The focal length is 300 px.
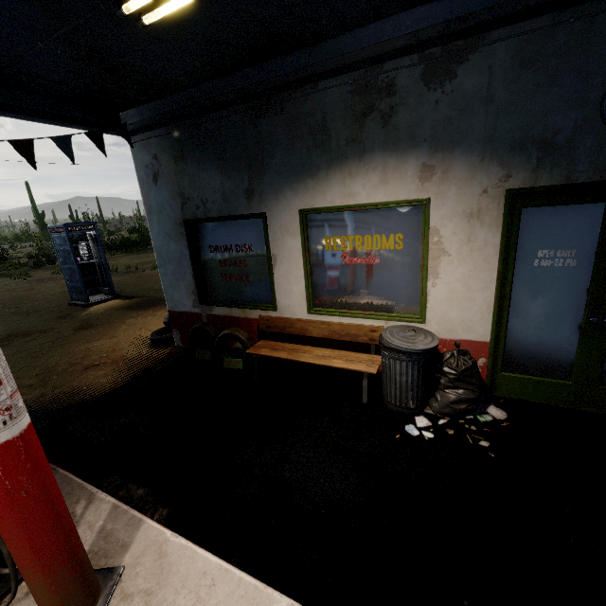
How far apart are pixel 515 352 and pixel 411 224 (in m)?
2.03

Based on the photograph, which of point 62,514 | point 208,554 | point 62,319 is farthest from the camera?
point 62,319

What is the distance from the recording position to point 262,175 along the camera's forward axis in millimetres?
4422

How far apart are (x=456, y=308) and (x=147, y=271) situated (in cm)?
1637

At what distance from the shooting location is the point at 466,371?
3559mm

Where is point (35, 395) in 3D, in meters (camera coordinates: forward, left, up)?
(5.00, 4.41, -1.52)

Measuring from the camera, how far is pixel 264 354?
4629 mm

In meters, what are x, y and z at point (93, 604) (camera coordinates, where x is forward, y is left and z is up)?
(1.93, 1.34, -1.92)

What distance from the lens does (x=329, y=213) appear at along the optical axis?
4.21m

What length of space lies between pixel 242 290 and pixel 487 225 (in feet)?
12.2

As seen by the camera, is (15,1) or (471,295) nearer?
(15,1)

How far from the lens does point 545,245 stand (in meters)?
3.29

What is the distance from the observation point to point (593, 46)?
2.64m

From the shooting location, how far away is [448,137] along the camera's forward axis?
10.8 ft

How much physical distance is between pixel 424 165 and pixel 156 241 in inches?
191

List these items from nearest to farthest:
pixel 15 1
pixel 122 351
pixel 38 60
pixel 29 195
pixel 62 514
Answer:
1. pixel 62 514
2. pixel 15 1
3. pixel 38 60
4. pixel 122 351
5. pixel 29 195

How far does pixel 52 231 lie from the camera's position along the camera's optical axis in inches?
384

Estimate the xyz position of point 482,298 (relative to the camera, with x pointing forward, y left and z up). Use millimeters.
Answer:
(3629, -2149, 51)

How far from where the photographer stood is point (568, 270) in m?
3.26

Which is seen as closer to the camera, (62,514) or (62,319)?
(62,514)

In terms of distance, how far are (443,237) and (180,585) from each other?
157 inches

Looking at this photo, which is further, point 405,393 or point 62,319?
point 62,319

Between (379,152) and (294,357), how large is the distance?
9.58 ft
